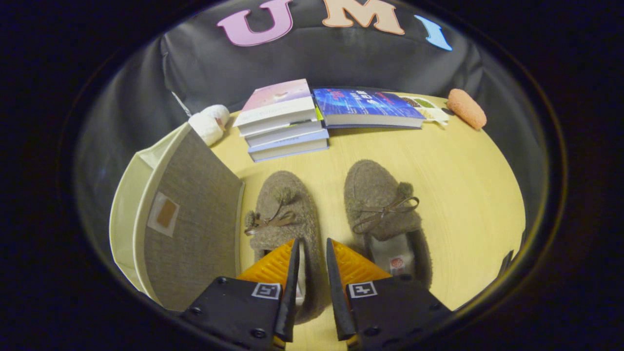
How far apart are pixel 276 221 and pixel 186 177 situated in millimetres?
124

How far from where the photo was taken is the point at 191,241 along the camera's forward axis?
4.94 inches

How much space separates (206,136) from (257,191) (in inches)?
10.33

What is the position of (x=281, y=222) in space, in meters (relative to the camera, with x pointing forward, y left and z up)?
(0.176, 0.041, -0.053)

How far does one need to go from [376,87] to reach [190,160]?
2.584 ft

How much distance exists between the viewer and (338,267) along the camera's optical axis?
9.2cm

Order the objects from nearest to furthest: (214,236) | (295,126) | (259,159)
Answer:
1. (214,236)
2. (295,126)
3. (259,159)

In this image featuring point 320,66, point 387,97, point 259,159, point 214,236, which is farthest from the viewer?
point 320,66

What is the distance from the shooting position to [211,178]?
0.630 feet

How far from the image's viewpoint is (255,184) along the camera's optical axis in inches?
11.89

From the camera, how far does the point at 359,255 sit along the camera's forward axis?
0.358 feet

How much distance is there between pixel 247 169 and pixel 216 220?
0.543 ft

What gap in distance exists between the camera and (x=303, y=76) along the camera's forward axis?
55.1 cm

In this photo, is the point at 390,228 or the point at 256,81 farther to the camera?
the point at 256,81

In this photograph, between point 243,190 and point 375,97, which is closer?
point 243,190

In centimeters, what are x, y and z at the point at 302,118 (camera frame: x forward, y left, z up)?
(27.9, 2.6, 13.6)

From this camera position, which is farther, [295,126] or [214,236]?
[295,126]

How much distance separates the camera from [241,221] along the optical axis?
25.9 cm

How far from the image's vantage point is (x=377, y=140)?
0.33m

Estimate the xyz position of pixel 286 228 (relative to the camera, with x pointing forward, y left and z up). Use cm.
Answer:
(17.2, 3.4, -6.1)

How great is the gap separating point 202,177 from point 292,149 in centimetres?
19.5

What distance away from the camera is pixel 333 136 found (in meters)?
0.35

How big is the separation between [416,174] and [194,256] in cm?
38.1
